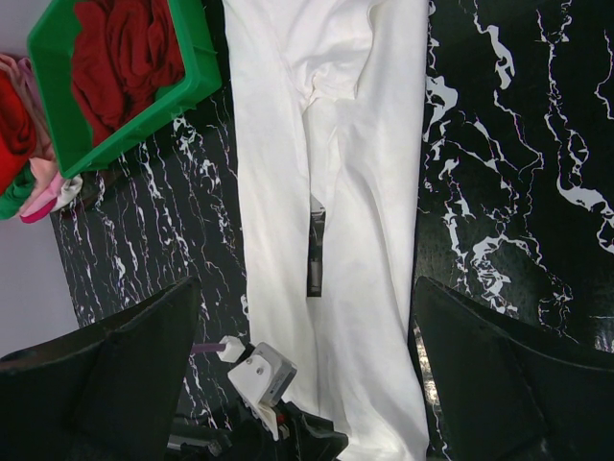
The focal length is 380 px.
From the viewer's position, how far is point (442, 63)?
32.7 cm

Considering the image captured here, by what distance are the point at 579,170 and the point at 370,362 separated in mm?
264

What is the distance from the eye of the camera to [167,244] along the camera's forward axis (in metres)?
0.590

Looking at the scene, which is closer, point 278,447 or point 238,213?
point 278,447

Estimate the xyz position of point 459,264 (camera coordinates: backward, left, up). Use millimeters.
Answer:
(-344, -136, -27)

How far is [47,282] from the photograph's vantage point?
32.60 inches

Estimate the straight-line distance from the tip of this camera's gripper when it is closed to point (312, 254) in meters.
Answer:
0.284

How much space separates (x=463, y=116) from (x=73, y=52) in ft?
2.215

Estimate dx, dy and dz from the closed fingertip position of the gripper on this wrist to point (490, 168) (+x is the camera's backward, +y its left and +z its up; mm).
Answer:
(-168, -155, 75)

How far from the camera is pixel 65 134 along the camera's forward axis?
0.633m

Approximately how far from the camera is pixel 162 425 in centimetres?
11.0

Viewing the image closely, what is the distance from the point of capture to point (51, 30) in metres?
0.601

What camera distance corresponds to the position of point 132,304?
675 mm

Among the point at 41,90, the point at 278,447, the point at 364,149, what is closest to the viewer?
the point at 278,447

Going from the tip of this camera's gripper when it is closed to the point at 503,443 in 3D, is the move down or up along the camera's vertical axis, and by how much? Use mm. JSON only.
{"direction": "down", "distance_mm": 27}

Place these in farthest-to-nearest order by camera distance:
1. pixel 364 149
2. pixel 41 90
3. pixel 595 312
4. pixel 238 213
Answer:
pixel 41 90 > pixel 238 213 > pixel 364 149 > pixel 595 312

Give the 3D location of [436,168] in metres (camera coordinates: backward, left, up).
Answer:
(-0.343, -0.115, 0.060)

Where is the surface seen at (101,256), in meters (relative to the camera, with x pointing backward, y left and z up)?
(-0.717, 0.403, -0.043)

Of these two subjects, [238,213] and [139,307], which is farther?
[238,213]

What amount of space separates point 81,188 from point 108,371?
765 millimetres

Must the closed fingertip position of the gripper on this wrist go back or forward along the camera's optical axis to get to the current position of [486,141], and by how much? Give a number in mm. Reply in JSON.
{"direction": "forward", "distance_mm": 167}

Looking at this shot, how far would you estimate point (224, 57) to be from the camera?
0.466 metres

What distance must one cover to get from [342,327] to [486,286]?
16.2cm

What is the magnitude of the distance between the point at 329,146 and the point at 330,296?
16.6cm

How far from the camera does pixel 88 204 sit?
28.11 inches

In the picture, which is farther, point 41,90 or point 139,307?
point 41,90

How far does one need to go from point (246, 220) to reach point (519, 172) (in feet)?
1.020
